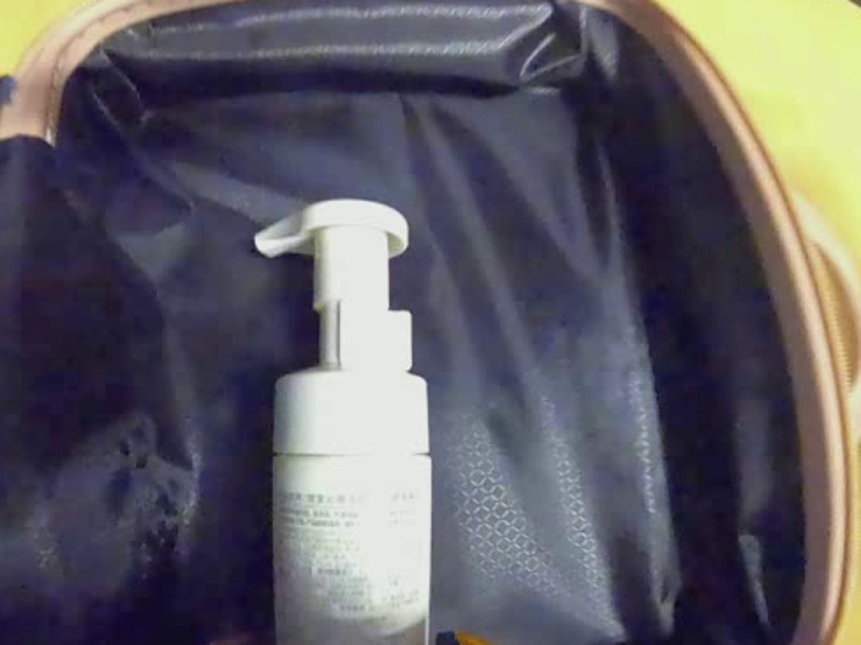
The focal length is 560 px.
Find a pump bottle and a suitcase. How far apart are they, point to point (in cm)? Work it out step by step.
Pump bottle: at (349, 527), depth: about 12.4 cm
Suitcase: at (826, 333), depth: about 13.1 cm
Offset across the image: about 16.0 cm
Depth offset = 13.1 - 12.4 = 0.7 cm
Total distance = sqrt(offset across the image^2 + depth offset^2) = sqrt(16.0^2 + 0.7^2) = 16.0 cm
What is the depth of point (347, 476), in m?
0.125
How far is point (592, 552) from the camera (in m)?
0.186
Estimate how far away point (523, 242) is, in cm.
19.2
